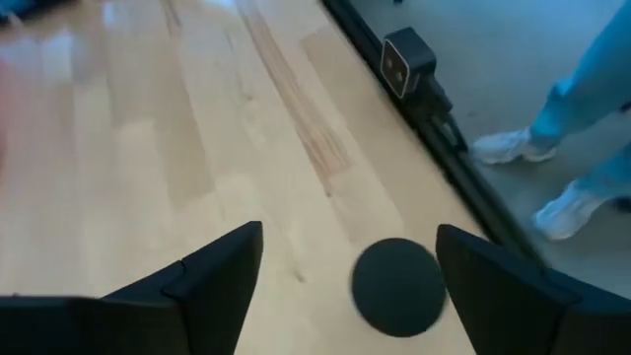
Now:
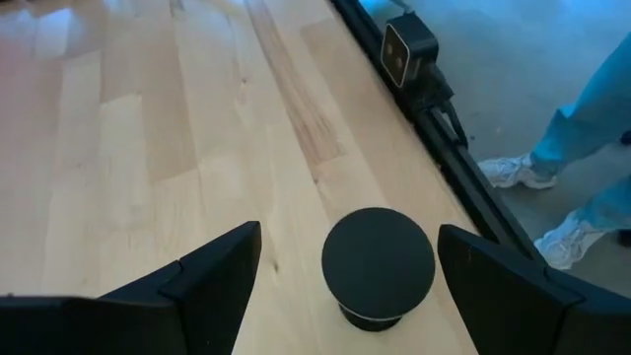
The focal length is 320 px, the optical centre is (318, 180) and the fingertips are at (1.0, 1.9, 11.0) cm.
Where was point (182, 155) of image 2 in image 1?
[201, 177]
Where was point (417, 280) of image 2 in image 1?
[430, 297]
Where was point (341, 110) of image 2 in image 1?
[347, 123]
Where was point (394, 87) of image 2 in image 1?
[395, 97]
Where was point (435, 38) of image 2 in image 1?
[431, 51]
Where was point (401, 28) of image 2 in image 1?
[400, 44]
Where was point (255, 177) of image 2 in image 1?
[272, 196]
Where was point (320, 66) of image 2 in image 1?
[323, 78]
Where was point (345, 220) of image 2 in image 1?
[371, 247]
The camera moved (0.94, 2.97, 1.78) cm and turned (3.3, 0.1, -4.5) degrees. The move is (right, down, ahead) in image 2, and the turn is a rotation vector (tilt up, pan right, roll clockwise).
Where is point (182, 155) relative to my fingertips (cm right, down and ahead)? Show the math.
Match in image 1: (201, 177)
Lens distortion: small
Without the rotation = (201, 177) rotated by (-3.3, -0.1, 4.5) degrees = (200, 186)
Parallax in y = 186 - 155 = 31 px
Pixels from centre = 186 - 180 = 6 px
Depth = (focal length * move down - pixels from centre * move ahead) / parallax = (320 * 2.97 - 6 * 1.78) / 31 = (950.4 - 10.68) / 31 = 939.72 / 31 = 30.3 cm
Right of the camera = (x - centre x) * depth / focal length = (182 - 318) * 30.3 / 320 = -12.9 cm
Down from the camera = (y - centre y) * depth / focal length = (155 - 180) * 30.3 / 320 = -2.4 cm
Offset = (right, down, depth) - fingertips = (-12.9, -2.4, 30.3) - (1.0, 1.9, 11.0) = (-13.9, -4.3, 19.3) cm
Is that point where the fingertips would close? no
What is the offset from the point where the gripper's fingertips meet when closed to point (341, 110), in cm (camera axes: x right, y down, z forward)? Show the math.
Match in image 1: (347, 123)
Lens distortion: small
Without the rotation = (347, 123) rotated by (-3.3, -0.1, 4.5) degrees = (350, 144)
Parallax in y = 144 - 110 = 34 px
Pixels from centre = 144 - 180 = -36 px
Depth = (focal length * move down - pixels from centre * move ahead) / parallax = (320 * 2.97 - (-36) * 1.78) / 34 = (950.4 - (-64.08)) / 34 = 1014.48 / 34 = 29.8 cm
Right of the camera = (x - centre x) * depth / focal length = (341 - 318) * 29.8 / 320 = 2.1 cm
Down from the camera = (y - centre y) * depth / focal length = (110 - 180) * 29.8 / 320 = -6.5 cm
Offset = (right, down, depth) - fingertips = (2.1, -6.5, 29.8) - (1.0, 1.9, 11.0) = (1.1, -8.4, 18.8) cm
Is that point where the fingertips would close? no
